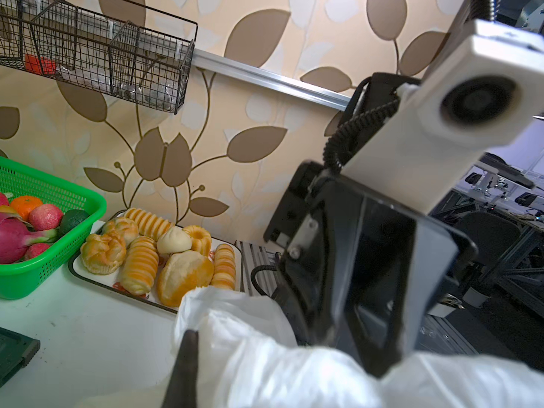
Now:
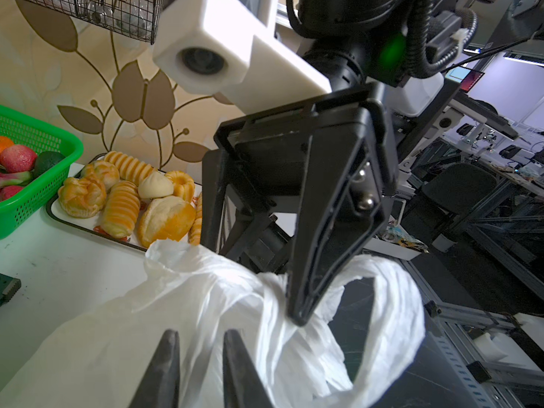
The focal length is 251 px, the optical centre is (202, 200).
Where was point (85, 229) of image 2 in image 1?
[105, 286]
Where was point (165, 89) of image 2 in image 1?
[183, 150]
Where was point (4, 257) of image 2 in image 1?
[25, 316]
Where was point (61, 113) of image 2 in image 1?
[86, 174]
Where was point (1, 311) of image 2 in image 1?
[18, 377]
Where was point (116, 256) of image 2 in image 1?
[136, 314]
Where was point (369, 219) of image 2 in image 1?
moved
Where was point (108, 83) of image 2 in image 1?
[132, 146]
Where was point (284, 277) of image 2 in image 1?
moved
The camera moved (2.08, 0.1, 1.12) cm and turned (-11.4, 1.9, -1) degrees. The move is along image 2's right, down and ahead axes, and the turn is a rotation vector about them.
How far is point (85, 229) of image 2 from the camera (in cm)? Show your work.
In image 1: (105, 286)
Lens distortion: small, but non-square pixels can throw off triangulation
Depth by eye ≈ 46.9 cm
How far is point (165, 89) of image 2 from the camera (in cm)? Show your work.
In image 1: (183, 150)
Lens distortion: small, but non-square pixels can throw off triangulation
Depth by eye ≈ 59.2 cm
